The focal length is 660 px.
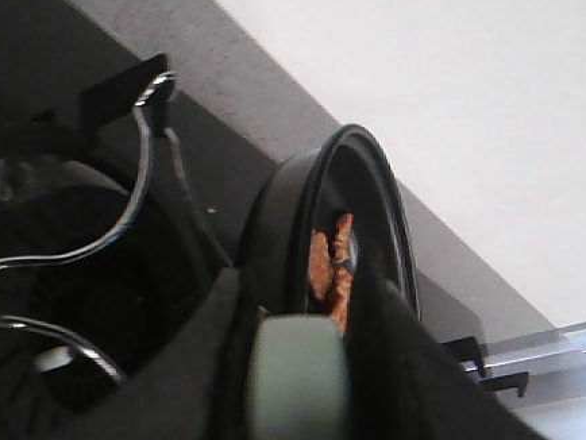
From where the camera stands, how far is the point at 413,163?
66.4 cm

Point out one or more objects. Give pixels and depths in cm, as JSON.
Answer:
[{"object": "grey-green handle", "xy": [299, 406], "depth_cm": 9.5}]

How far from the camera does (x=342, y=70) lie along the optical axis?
20.98 inches

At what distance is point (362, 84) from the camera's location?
0.549 metres

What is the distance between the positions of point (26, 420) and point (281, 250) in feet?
0.319

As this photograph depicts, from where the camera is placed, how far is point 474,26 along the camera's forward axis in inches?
19.23

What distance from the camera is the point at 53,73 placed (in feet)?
1.054

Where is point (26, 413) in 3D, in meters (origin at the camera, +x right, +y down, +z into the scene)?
(-0.085, 0.061, 0.221)

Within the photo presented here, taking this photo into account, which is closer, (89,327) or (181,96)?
(89,327)

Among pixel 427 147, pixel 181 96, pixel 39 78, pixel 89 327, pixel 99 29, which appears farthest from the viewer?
pixel 427 147

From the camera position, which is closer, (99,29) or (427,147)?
(99,29)

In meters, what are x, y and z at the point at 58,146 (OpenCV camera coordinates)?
(-0.100, -0.032, 0.286)

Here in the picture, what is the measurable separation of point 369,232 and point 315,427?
25.3 centimetres

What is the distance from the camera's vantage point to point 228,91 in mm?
457

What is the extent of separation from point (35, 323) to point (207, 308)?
14.5 cm

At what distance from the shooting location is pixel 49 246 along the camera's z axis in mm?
248

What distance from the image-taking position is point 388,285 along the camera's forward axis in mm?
113

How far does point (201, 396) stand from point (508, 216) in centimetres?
74.4
